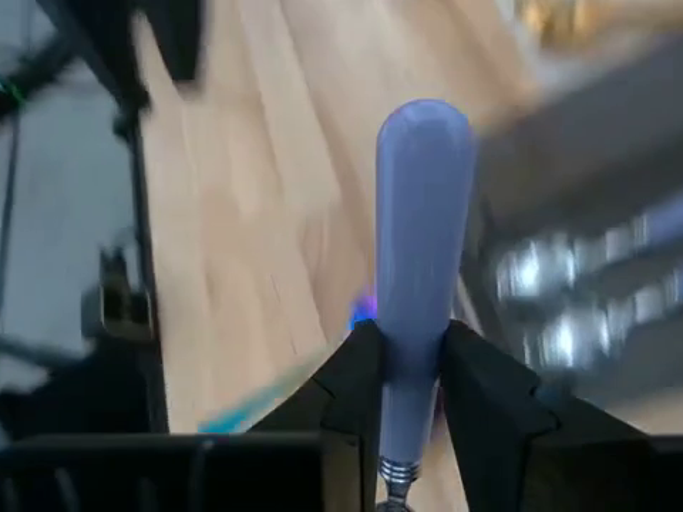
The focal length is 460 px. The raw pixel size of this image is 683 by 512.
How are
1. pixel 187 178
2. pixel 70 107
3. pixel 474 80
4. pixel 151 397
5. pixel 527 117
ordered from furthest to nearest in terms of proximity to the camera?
pixel 70 107
pixel 187 178
pixel 151 397
pixel 474 80
pixel 527 117

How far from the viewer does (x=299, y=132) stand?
1.308ft

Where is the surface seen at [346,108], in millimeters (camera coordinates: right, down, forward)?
(5, -121, 381)

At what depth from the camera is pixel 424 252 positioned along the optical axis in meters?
0.09

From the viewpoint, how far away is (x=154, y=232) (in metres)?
0.45

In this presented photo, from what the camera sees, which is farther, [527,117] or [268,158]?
[268,158]

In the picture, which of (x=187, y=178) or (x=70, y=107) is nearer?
(x=187, y=178)

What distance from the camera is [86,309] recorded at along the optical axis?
1.214 feet

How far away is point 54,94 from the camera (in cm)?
66.4

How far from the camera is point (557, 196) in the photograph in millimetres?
271

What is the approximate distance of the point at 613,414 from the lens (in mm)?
221

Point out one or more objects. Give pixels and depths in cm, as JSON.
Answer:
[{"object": "blue-grey handle", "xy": [419, 214], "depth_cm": 8.4}]

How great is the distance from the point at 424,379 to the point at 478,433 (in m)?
0.03

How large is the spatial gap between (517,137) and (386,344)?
0.24 meters

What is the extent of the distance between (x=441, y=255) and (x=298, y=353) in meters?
0.25

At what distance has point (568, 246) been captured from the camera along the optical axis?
0.26 m

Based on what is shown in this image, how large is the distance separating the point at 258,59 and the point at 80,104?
0.30m

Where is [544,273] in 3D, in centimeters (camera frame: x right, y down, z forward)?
(11.4, 1.0, 25.2)
